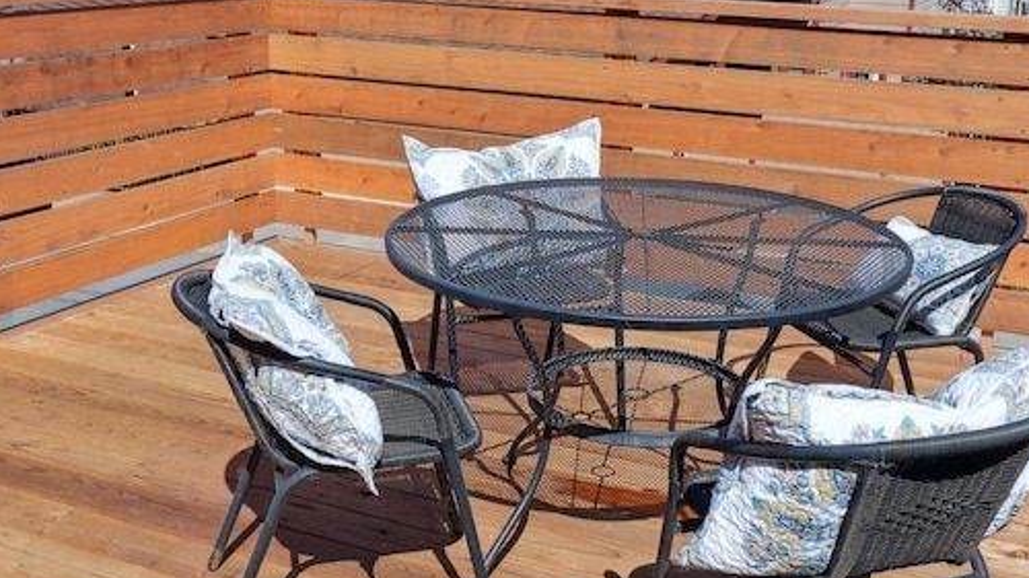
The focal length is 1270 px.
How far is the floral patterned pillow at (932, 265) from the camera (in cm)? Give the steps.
Edge pixels: (888, 220), (993, 252)
True size ≈ 29.8 cm
Apparent size = √((993 - 888)² + (252 - 220)²) = 110 px
Distance from the camera = focal length × true size / apparent size = 1270 × 29.8 / 110 = 344.1 cm
